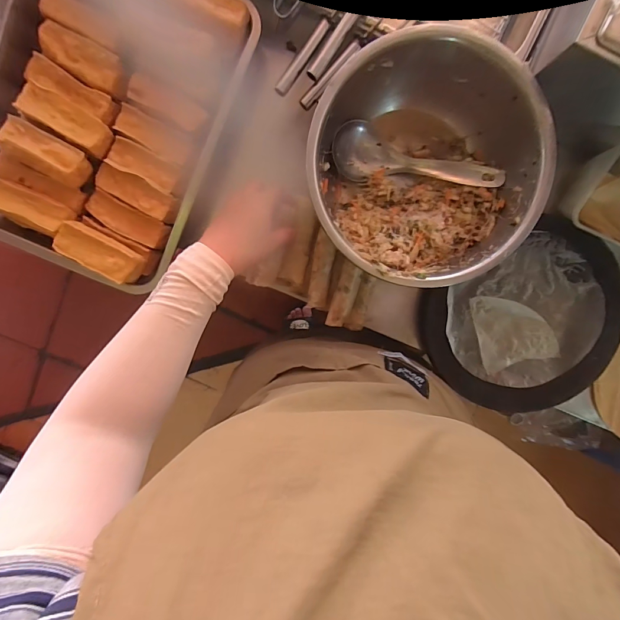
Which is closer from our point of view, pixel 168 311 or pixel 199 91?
pixel 168 311

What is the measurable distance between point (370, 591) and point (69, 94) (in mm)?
602

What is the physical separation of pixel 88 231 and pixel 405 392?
42.9 cm

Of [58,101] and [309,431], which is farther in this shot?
[58,101]

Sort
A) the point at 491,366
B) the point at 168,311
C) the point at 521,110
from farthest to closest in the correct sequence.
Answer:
the point at 491,366
the point at 521,110
the point at 168,311

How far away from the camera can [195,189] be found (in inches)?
18.83

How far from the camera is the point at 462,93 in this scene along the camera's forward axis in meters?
0.47

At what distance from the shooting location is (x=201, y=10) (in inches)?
16.66

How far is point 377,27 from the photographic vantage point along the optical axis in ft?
1.39

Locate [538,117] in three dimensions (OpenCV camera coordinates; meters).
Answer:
(0.256, -0.215, 0.397)

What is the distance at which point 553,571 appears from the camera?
5.99 inches

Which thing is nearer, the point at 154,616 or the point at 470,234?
the point at 154,616

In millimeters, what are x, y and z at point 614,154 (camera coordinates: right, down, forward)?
(367, -188, 428)

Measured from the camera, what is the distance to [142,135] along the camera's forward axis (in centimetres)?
46.6

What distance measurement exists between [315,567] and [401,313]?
0.42 metres

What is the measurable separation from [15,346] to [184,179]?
140.0cm

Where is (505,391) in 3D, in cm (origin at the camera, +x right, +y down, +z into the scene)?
(28.3, 11.8, 51.4)

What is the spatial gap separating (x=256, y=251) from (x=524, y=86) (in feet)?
1.14

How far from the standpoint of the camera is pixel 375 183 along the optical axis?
1.597ft

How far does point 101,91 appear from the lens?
0.45 metres

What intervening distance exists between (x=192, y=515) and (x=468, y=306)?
1.443ft

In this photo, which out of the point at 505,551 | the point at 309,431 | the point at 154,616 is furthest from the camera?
the point at 309,431

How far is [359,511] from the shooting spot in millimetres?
170
